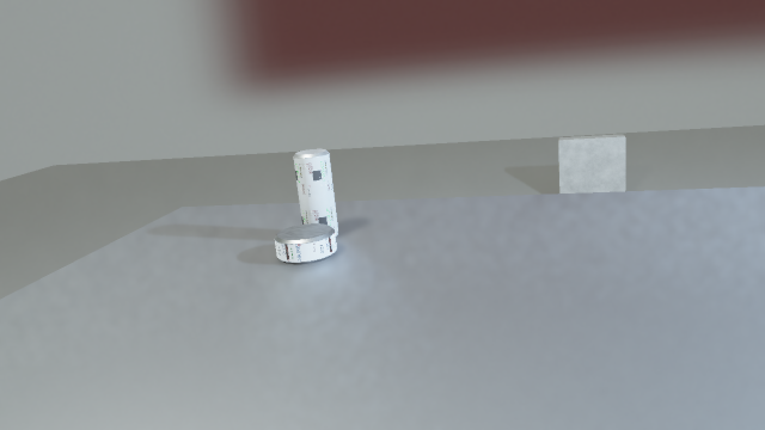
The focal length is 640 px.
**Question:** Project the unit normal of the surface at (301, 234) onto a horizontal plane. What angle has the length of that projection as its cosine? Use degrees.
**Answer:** 89

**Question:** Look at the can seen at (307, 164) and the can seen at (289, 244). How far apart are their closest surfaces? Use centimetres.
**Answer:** 1

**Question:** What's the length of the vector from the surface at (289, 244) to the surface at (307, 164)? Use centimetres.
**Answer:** 13

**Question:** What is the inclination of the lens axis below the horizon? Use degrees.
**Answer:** 15

